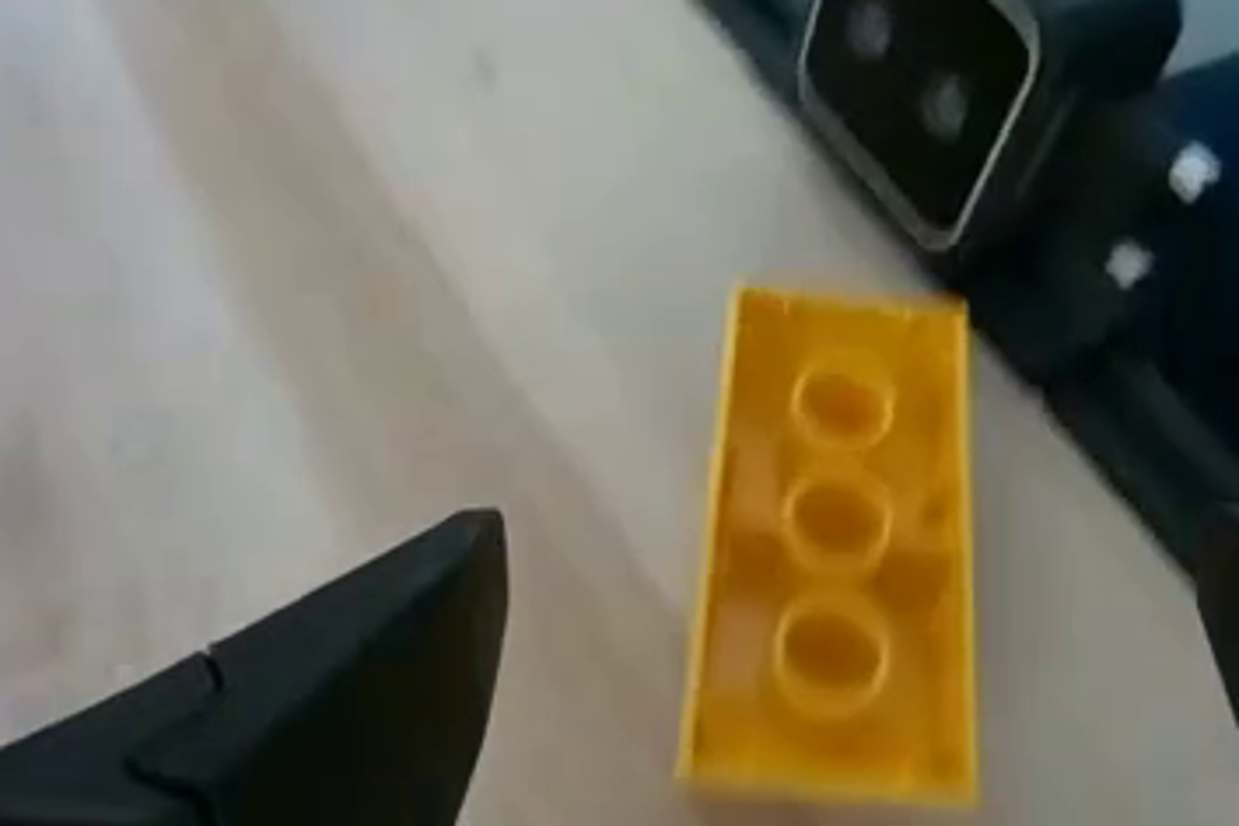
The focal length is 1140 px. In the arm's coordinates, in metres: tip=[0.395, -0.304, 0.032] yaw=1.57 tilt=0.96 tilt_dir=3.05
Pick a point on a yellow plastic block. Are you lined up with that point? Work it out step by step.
Yellow plastic block: at (831, 663)
Spot straight below the gripper: (829, 630)
Gap right in the image ≈ 0.000 m
Gap up in the image ≈ -0.003 m
Image right, in the arm's axes = (cos(yaw), sin(yaw)) = (cos(1.57), sin(1.57)) = (0.001, 1.000)
Image up, in the arm's axes = (-sin(yaw), cos(yaw)) = (-1.000, 0.001)
Move = gap right * image right + gap up * image up = 0.000 * (0.001, 1.000) + (-0.003) * (-1.000, 0.001) = (0.003, 0.000) m
Goal = tip + move = (0.395, -0.304) + (0.003, 0.000) = (0.398, -0.304) m
Distance to move = sqrt(0.003^2 + 0.000^2) = 0.003 m
Lined up (within 0.02 m)? 0.003 < 0.02, so yes
